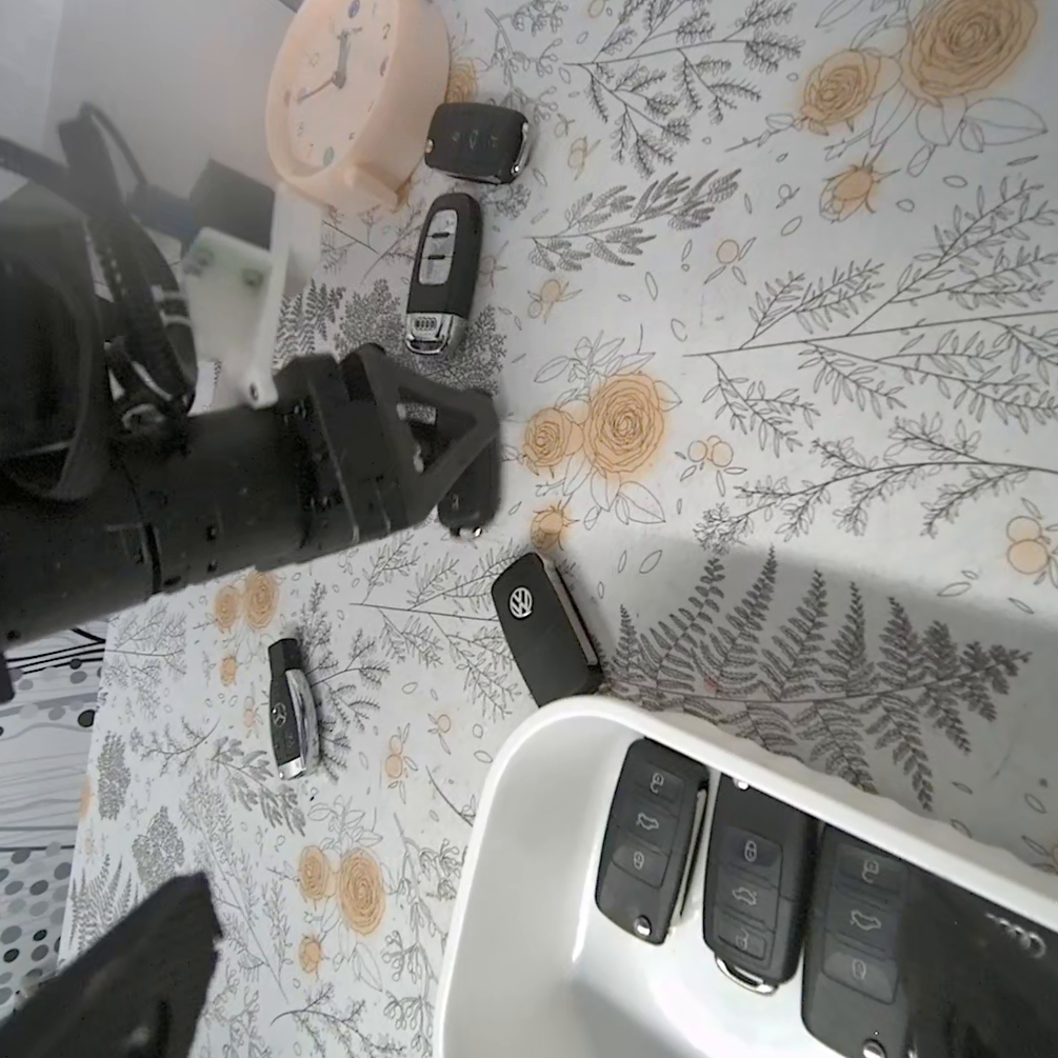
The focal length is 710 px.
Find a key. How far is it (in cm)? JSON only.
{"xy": [659, 791], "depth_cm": 25.7}
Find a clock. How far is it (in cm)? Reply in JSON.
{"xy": [364, 62], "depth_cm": 40.3}
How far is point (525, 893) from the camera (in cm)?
27.1
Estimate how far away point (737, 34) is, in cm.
29.3
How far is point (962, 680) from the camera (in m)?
0.221
